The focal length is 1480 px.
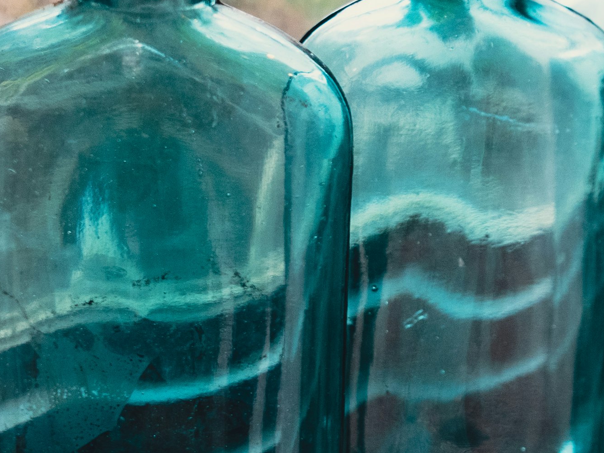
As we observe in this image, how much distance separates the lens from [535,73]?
0.50m

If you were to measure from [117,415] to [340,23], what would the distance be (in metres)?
0.15

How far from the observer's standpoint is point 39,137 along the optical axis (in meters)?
0.44

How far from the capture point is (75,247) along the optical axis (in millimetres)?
450

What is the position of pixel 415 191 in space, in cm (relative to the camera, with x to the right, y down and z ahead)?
(4, -1, 50)

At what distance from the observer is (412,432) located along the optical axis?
52 cm

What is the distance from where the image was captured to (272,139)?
0.44 meters

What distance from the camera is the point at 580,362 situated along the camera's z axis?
0.53m

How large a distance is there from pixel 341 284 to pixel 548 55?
112 millimetres

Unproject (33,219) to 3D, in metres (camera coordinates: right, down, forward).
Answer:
(-0.08, 0.00, 0.45)

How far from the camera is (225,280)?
445 millimetres

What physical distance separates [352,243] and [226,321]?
7 cm

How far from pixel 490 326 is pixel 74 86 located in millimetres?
168

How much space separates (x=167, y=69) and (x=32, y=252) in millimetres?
68

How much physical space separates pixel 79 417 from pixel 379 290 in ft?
0.37

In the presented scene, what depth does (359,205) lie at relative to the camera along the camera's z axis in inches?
19.8

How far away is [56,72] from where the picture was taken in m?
0.44

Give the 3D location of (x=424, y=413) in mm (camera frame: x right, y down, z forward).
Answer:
(43, 66, 519)
